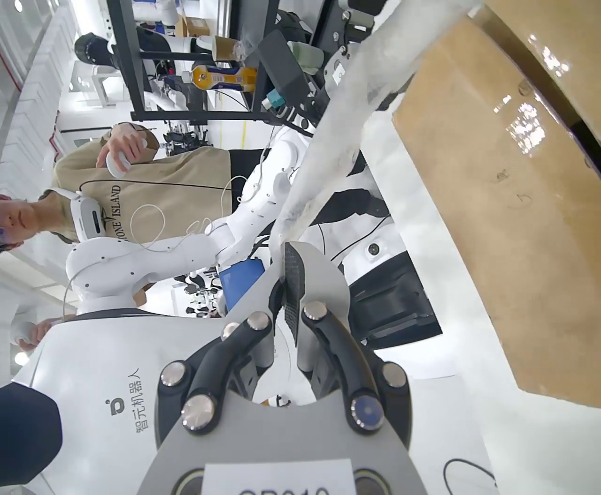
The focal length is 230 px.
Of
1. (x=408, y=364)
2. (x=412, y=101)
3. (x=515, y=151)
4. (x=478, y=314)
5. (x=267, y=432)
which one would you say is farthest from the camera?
(x=408, y=364)

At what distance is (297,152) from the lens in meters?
0.38

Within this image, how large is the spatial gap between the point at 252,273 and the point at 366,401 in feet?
4.98

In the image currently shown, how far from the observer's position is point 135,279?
1.413ft

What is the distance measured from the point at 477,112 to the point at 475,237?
0.10m

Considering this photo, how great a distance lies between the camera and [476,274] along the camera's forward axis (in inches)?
8.04

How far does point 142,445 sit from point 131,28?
33.29 inches

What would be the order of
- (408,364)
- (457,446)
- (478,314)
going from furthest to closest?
(457,446), (408,364), (478,314)

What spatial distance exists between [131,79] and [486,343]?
939 mm

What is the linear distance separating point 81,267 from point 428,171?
533 mm

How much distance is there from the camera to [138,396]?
29.0 centimetres

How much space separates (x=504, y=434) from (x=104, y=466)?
1.963 ft

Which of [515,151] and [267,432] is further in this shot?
[515,151]

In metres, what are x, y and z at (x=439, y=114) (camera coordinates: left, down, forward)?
(-0.134, -0.125, 0.192)

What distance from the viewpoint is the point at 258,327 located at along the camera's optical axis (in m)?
0.08

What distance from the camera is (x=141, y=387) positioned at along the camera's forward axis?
0.30 meters

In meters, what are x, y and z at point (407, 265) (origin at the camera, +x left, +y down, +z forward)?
(-0.406, 0.053, 0.785)

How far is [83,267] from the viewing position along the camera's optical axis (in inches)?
14.89

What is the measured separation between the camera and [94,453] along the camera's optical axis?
25.4 cm

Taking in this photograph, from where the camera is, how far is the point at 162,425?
65 millimetres

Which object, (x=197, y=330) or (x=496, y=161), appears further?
(x=197, y=330)

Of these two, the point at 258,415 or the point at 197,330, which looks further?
the point at 197,330

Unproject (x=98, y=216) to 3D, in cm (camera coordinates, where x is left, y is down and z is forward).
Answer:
(64.6, -11.8, 73.7)
